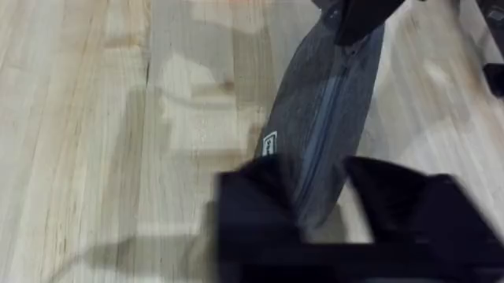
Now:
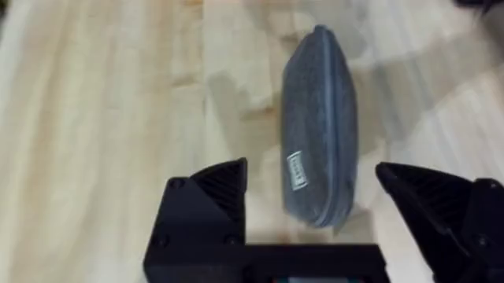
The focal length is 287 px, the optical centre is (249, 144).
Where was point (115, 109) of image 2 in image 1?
[18, 69]
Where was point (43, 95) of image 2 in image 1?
out of view
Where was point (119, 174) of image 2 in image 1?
[15, 155]
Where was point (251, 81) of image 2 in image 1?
[209, 49]
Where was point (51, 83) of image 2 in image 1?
out of view
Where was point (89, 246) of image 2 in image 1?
out of view
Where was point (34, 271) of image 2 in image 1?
out of view
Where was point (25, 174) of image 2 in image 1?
out of view
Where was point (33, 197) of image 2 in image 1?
out of view
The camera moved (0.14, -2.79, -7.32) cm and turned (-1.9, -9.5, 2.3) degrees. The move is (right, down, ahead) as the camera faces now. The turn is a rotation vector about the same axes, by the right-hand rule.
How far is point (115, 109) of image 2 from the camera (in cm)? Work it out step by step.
Match in image 1: (18, 69)
Lens distortion: small
With the camera's turn undone = (18, 69) rotated by (1.9, 9.5, -2.3) degrees = (84, 75)
Disparity in y = 75 - 109 = -34 px
Pixels from centre = 75 - 144 = -69 px
Depth = (focal length × move down - pixels from centre × move ahead) / disparity = (287 × (-2.79) - (-69) × (-7.32)) / (-34) = (-800.73 - 505.08) / (-34) = -1305.81 / (-34) = 38.4 cm
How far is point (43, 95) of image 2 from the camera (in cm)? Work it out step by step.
Match in image 1: out of view, so can't triangulate
Depth ≈ 39.1 cm
